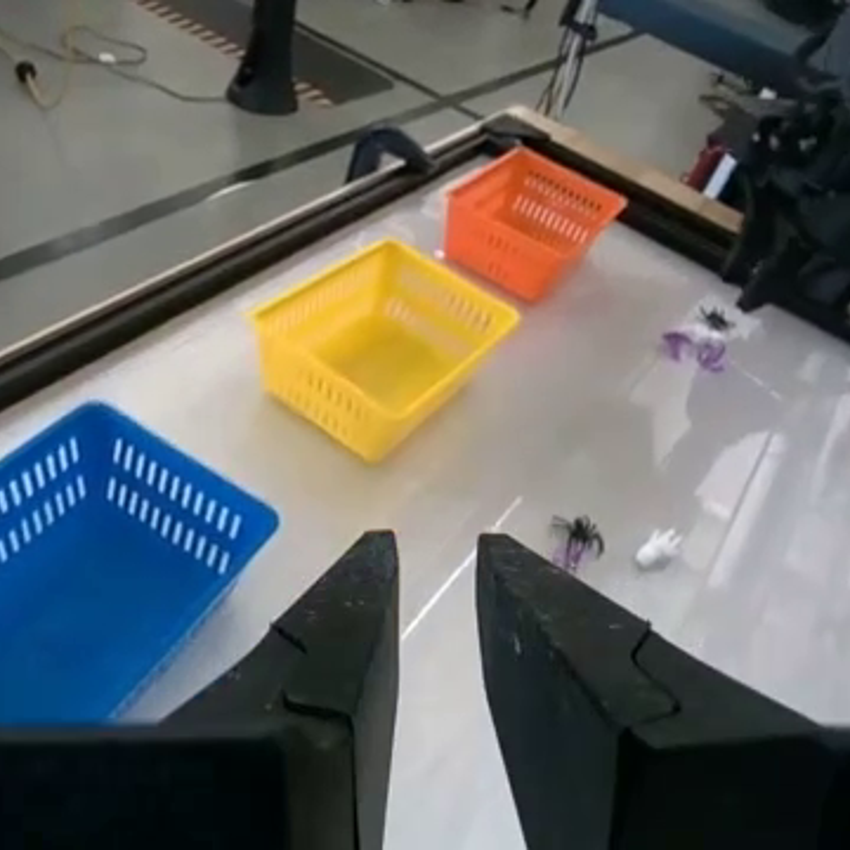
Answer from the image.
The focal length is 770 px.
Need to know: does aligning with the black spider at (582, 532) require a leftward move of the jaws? no
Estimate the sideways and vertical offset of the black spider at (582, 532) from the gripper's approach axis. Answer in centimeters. right 11.4 cm and down 15.5 cm
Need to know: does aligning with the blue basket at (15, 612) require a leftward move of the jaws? yes
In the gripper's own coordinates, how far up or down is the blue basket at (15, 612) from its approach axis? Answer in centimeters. down 13.7 cm
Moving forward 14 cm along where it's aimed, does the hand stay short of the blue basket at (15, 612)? yes
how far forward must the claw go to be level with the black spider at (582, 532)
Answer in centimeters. 31.1 cm
